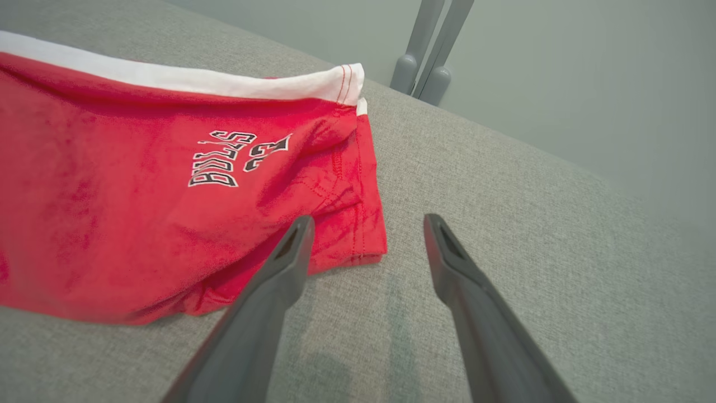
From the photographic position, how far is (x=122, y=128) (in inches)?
6.46

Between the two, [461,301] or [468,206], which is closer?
[461,301]

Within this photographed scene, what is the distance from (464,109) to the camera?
571 millimetres

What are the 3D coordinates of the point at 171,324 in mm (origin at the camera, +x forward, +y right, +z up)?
(129, -90, -60)

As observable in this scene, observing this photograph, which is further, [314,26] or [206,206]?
[314,26]

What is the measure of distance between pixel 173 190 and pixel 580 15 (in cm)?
55.3

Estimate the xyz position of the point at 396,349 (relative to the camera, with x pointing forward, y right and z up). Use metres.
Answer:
(0.144, 0.020, -0.078)

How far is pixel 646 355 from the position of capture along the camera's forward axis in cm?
17.3

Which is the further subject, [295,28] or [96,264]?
[295,28]

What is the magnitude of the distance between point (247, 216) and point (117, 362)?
86 millimetres

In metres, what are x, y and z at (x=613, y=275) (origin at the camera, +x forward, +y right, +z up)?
(0.202, 0.192, -0.057)

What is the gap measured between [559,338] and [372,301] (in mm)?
120

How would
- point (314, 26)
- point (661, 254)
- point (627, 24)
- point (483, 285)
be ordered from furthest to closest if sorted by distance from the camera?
1. point (314, 26)
2. point (627, 24)
3. point (661, 254)
4. point (483, 285)

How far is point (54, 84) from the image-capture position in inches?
5.83

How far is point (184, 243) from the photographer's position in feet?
0.409

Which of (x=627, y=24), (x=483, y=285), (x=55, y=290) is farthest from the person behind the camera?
(x=627, y=24)

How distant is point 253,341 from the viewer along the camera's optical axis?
6.2 cm

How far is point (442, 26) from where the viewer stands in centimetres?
47.3

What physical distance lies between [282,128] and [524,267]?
0.634 feet

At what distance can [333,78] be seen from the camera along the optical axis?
0.199m

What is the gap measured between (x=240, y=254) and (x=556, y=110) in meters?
0.593

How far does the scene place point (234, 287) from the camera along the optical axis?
0.136 metres

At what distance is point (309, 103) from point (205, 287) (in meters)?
0.138
